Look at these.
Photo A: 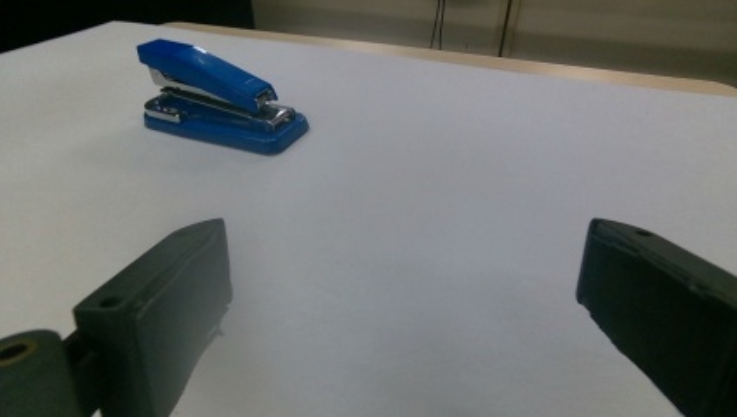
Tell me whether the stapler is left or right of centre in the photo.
left
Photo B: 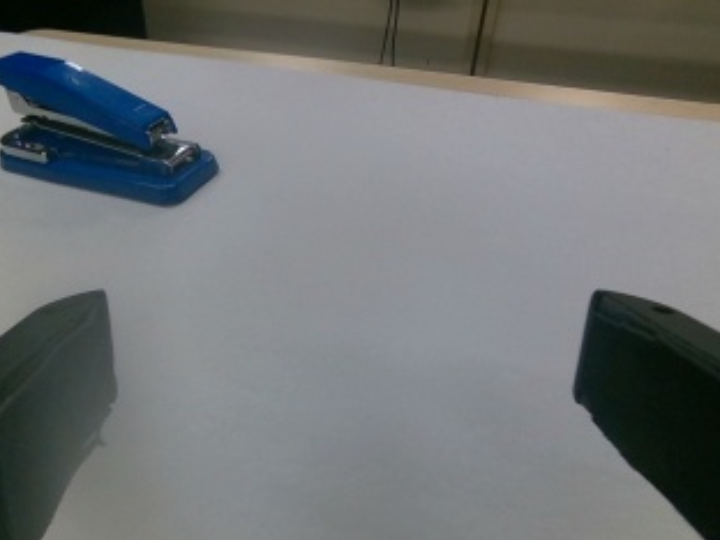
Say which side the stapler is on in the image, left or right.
left
